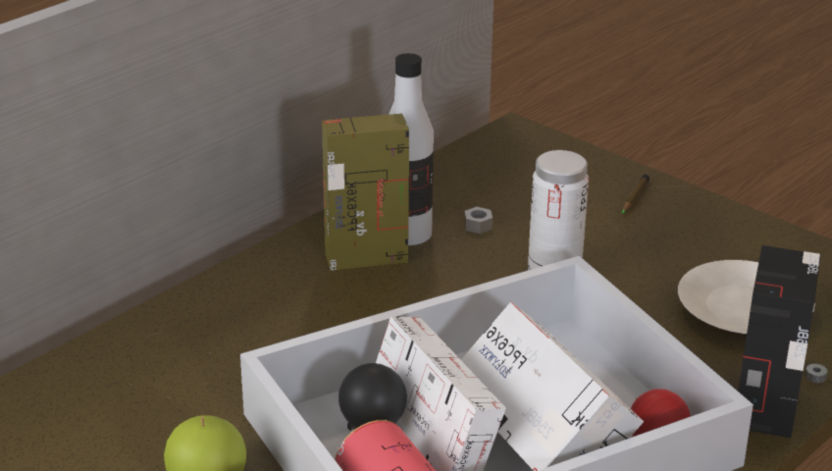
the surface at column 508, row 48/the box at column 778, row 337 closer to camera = the box at column 778, row 337
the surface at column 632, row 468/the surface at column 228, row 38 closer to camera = the surface at column 632, row 468
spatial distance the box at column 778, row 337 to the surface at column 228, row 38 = 0.70 m
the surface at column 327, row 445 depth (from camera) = 1.52 m
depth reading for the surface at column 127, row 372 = 1.63 m
